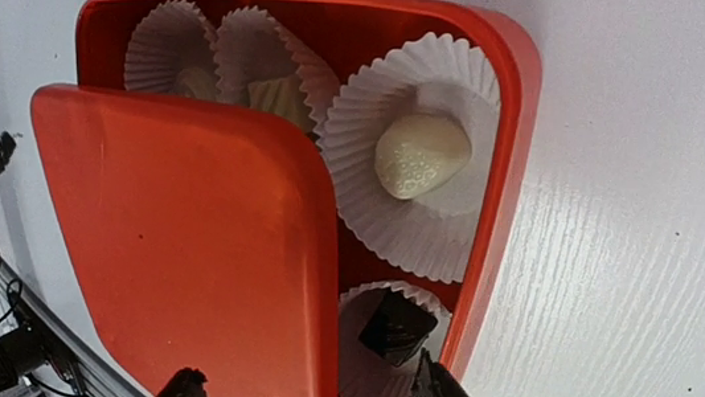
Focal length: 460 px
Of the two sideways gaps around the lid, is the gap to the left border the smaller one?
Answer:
yes
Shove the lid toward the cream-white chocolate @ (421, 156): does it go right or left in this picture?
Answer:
right
